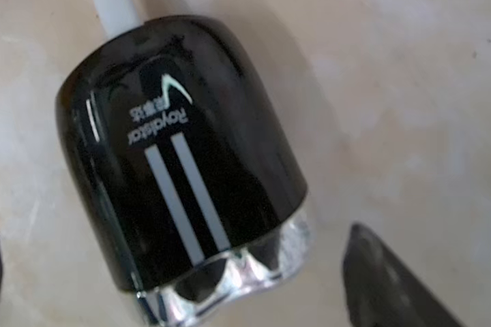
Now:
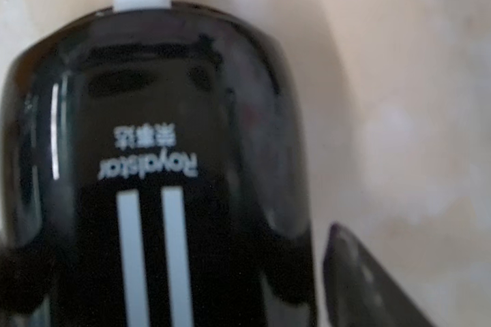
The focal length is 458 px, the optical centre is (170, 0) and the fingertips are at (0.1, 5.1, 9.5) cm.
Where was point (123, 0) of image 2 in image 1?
[112, 30]
